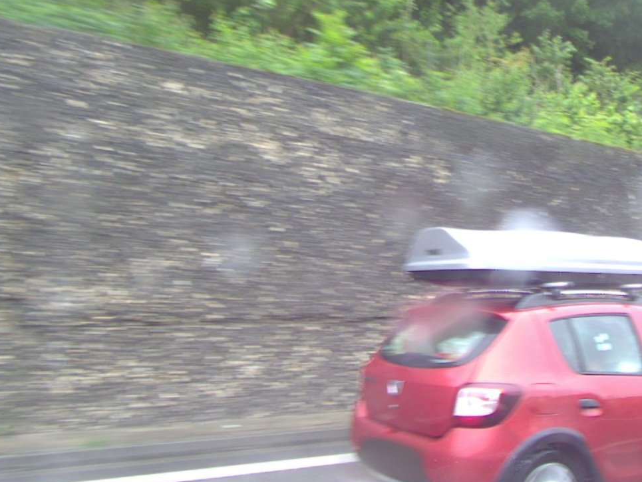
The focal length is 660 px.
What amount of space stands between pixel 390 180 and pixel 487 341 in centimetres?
554

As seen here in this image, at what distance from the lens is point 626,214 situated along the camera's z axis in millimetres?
11155

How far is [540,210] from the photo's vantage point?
33.3 feet

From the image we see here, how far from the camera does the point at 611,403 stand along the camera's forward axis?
3.99m

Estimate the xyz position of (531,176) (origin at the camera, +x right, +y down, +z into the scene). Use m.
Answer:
(3.38, -0.98, 10.32)

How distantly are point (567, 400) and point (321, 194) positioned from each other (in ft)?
16.8

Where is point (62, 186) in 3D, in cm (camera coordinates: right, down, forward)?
(-263, -52, 710)

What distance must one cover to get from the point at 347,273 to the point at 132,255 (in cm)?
404

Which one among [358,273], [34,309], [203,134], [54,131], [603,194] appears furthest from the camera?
[603,194]

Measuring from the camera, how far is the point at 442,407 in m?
3.45

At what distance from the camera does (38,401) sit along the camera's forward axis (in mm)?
6367

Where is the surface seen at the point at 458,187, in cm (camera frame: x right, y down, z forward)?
(200, -74, 946)

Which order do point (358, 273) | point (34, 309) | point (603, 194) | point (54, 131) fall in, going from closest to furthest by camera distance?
point (358, 273), point (34, 309), point (54, 131), point (603, 194)

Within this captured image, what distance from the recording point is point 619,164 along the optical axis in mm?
11415

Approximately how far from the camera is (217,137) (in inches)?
317

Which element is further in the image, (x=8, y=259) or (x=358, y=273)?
(x=8, y=259)

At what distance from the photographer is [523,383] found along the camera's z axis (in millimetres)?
3731

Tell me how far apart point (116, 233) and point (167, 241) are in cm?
54

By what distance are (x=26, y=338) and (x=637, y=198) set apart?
995 centimetres

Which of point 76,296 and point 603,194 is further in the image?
point 603,194

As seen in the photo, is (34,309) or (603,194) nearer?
(34,309)

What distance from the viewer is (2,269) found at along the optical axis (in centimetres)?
664

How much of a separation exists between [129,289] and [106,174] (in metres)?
1.23
